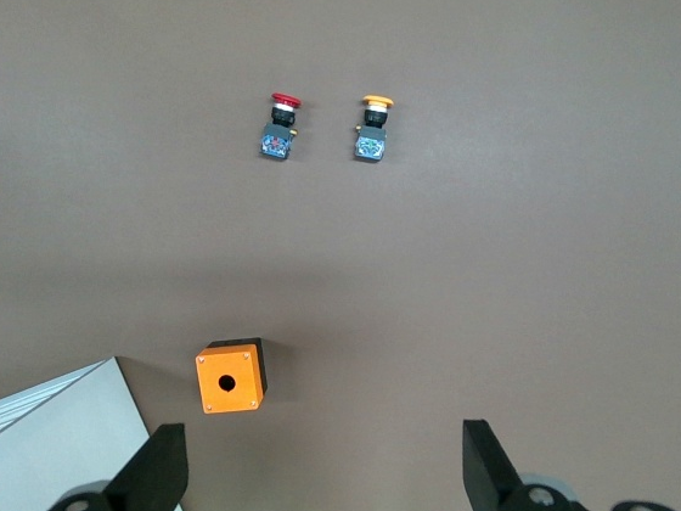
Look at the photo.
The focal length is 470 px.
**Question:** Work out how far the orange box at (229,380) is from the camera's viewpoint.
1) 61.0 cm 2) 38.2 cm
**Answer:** 1

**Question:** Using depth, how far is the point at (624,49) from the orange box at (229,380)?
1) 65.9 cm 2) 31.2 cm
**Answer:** 1

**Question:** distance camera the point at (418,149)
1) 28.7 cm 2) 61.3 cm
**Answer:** 2

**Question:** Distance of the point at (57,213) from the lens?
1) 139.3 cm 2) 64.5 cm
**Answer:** 2

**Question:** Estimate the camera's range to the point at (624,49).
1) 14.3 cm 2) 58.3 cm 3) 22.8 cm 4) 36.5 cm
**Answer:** 2

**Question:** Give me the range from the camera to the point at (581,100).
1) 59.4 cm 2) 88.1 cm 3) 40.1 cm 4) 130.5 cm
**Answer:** 1

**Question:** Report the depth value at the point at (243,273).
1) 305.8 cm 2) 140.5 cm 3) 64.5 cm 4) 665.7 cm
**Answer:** 3

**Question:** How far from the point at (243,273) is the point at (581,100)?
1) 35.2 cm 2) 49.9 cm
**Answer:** 2

